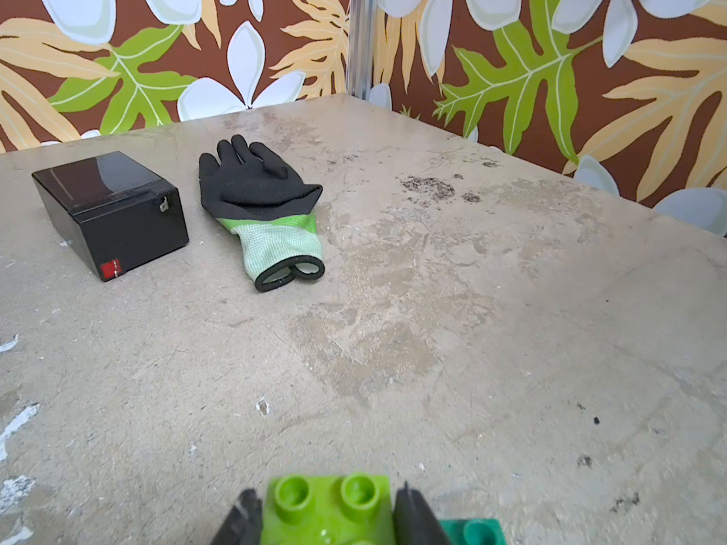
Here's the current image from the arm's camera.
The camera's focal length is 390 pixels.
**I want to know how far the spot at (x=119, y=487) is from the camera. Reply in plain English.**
The spot at (x=119, y=487) sits about 163 millimeters away.

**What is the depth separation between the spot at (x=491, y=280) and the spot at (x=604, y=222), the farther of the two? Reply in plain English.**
87 millimeters more distance.

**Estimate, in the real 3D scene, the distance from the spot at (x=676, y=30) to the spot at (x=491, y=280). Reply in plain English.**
That's roughly 343 millimeters.

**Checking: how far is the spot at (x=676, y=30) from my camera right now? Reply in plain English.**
That's 434 millimeters.

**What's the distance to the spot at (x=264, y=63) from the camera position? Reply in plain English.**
I'd say 631 millimeters.

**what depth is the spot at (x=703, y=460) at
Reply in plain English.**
It's roughly 207 millimeters from the lens.

